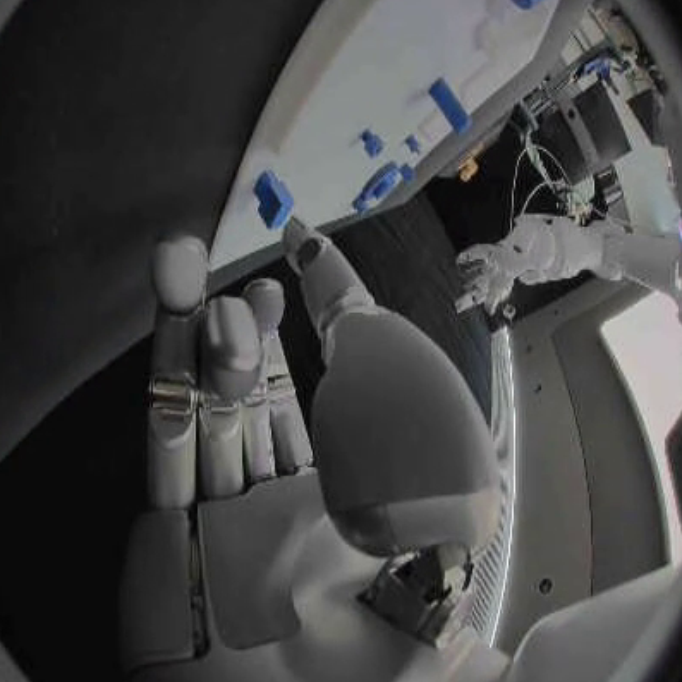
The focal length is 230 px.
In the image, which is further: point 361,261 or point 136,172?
point 361,261

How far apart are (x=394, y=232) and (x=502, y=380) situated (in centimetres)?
181.7

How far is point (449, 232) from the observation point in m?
2.579

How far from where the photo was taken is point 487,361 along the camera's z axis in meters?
2.258

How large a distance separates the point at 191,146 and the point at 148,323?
0.146m

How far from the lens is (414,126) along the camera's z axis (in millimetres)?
207

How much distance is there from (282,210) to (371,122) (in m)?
0.086

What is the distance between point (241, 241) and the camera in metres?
0.181

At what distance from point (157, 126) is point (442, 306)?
1.825 m

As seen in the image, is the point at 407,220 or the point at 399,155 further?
the point at 407,220

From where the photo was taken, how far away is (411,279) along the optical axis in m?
1.419

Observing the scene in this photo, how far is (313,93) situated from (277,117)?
0.021 meters

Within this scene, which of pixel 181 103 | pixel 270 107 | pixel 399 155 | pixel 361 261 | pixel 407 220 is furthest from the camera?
pixel 407 220

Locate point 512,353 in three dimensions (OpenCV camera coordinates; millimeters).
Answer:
(2061, 119, 2385)

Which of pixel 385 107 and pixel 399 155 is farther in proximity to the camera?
pixel 399 155

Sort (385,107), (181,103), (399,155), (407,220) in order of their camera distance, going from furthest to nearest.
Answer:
(407,220), (399,155), (385,107), (181,103)

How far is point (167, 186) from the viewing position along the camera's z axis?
83mm

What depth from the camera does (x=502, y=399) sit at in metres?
2.021

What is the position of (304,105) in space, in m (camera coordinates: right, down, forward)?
(-0.014, -0.086, 0.084)

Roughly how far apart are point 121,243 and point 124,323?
79 millimetres

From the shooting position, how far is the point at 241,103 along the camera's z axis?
7.8 cm

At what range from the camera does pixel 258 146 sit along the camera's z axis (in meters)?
0.102

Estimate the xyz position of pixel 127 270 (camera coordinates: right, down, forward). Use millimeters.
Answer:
(-125, -34, 98)
